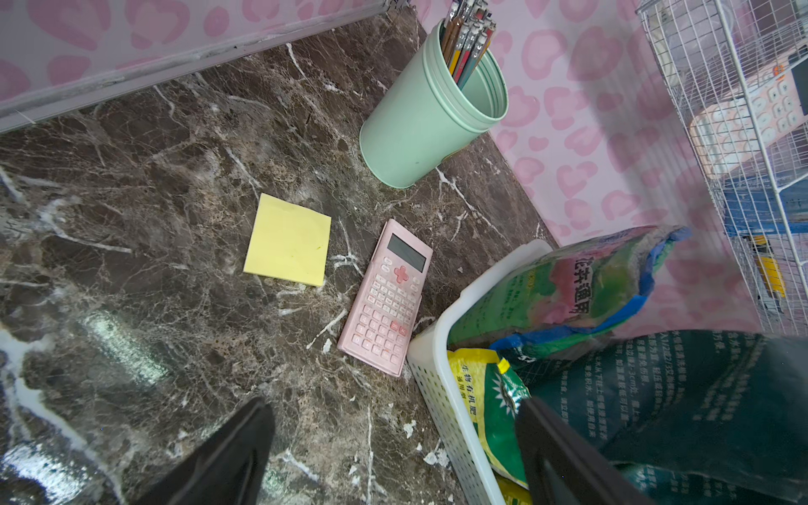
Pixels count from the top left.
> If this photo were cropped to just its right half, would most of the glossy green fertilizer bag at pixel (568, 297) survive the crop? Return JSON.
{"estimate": "yes"}
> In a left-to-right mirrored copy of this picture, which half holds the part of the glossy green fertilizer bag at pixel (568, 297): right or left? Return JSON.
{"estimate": "left"}
